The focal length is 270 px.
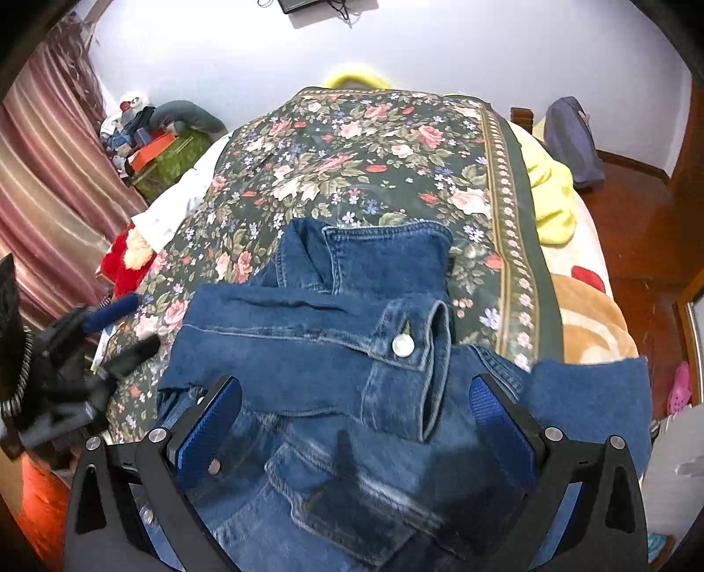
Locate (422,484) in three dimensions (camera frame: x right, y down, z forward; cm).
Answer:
(4.4, 12.4, 14.3)

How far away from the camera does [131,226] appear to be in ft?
1.87

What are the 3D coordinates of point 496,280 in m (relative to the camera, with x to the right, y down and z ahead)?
(0.131, -0.014, 0.226)

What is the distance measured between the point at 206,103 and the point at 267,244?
1.60 m

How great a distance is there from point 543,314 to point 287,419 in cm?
24.7

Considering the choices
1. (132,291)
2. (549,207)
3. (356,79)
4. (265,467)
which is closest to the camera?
(265,467)

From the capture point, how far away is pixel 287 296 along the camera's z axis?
299 millimetres

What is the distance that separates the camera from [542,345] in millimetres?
183

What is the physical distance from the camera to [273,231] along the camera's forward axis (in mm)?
370

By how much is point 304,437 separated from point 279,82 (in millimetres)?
1601

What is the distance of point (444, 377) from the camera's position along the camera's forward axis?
18.8cm

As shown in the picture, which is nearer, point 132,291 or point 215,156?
point 132,291

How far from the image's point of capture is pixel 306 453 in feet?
0.62

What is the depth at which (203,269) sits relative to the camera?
45.1cm

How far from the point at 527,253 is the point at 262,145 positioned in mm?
634

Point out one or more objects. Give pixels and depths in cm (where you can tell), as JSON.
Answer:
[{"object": "green box", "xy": [172, 159], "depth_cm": 116.6}, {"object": "blue denim jacket", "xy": [308, 352], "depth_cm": 26.0}, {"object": "floral bedspread", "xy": [374, 154], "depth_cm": 36.8}, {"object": "red plush toy", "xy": [126, 260], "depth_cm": 53.4}, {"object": "striped curtain", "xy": [49, 185]}, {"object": "yellow cloth", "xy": [550, 198], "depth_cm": 28.5}]

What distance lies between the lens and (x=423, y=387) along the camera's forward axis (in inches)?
6.97

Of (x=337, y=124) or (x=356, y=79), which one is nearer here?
(x=337, y=124)
